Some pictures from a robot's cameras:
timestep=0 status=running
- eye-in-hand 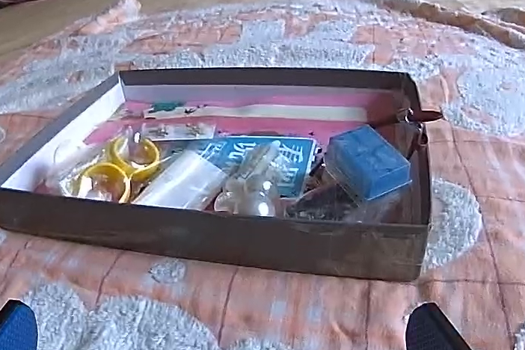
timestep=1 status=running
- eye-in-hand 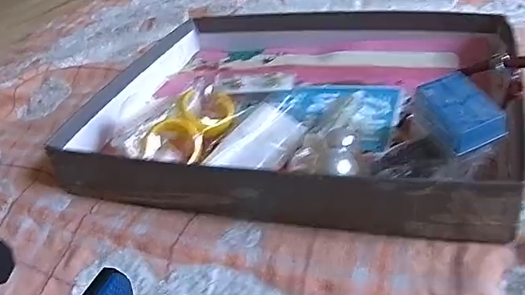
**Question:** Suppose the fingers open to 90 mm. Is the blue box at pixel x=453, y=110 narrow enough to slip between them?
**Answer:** Yes

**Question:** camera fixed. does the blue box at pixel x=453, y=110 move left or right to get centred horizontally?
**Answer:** Left

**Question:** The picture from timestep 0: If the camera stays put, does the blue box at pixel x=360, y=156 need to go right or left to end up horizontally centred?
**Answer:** Left

